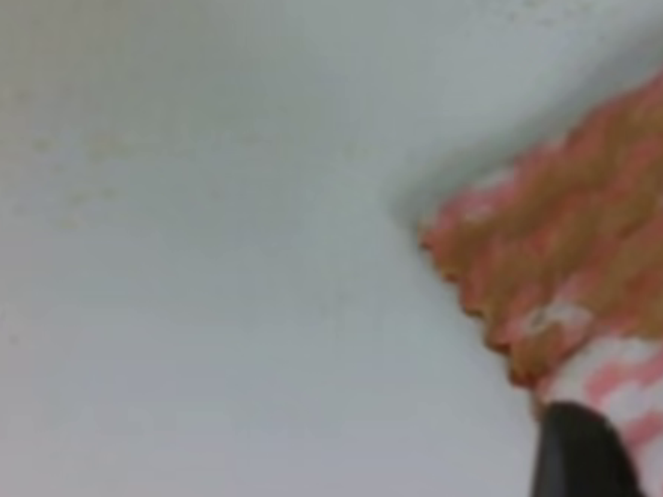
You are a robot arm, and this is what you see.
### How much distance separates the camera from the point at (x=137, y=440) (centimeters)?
26.5 cm.

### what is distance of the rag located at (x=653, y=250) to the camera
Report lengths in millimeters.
238 mm.

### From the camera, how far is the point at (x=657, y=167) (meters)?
0.244 m.

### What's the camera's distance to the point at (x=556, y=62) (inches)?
10.3 in.

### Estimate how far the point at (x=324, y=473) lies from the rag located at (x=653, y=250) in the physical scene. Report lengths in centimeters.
10.6 cm.

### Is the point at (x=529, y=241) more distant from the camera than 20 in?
No.

